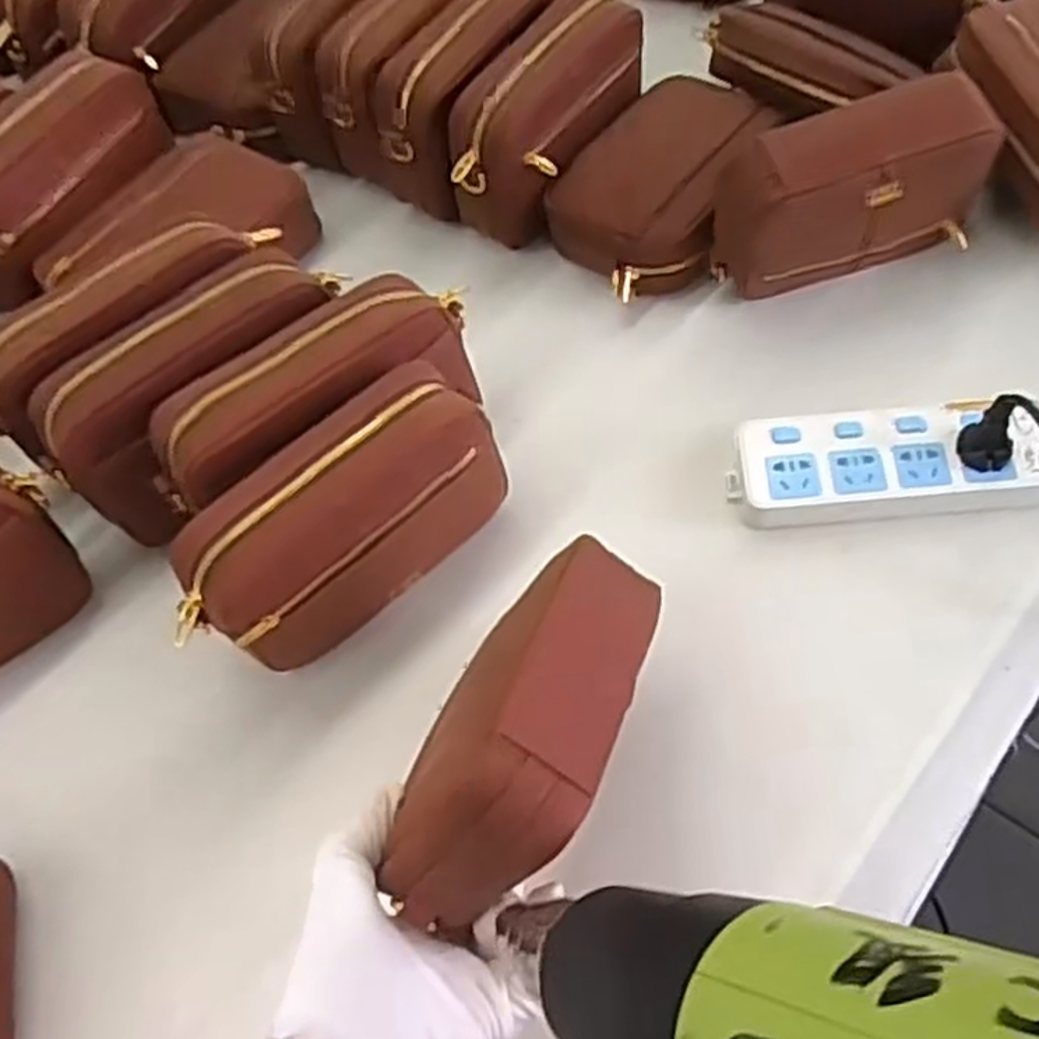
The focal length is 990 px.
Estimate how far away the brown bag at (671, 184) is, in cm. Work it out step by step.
Opposite edges: (753, 99), (615, 295)
Actual span ≈ 18.5 cm
Span in pixels = sqrt((753 - 615)^2 + (295 - 99)^2) = 240 px
Depth = focal length * actual span / span in pixels = 990 * 18.5 / 240 = 76.3 cm
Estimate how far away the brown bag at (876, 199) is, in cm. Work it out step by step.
Opposite edges: (713, 227), (1003, 142)
Actual span ≈ 21.1 cm
Span in pixels = sqrt((1003 - 713)^2 + (227 - 142)^2) = 302 px
Depth = focal length * actual span / span in pixels = 990 * 21.1 / 302 = 69.2 cm
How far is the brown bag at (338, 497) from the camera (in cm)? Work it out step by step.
Opposite edges: (179, 643), (485, 411)
Actual span ≈ 22.6 cm
Span in pixels = sqrt((485 - 179)^2 + (643 - 411)^2) = 384 px
Depth = focal length * actual span / span in pixels = 990 * 22.6 / 384 = 58.3 cm
